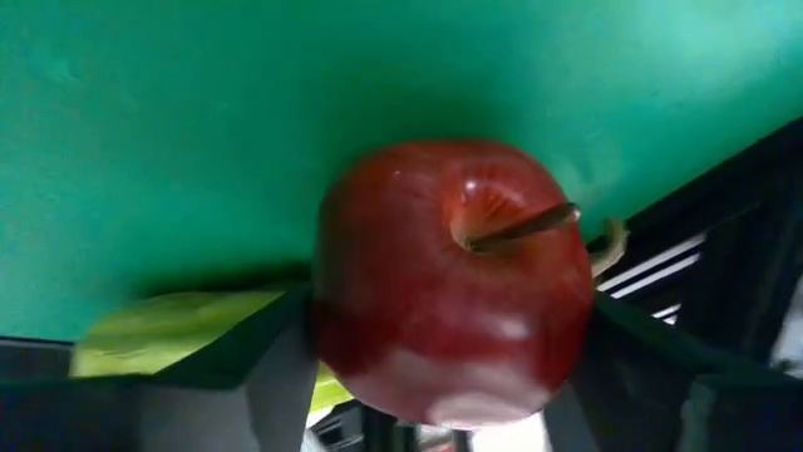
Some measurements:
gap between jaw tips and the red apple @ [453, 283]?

0.03 meters from the fingertips.

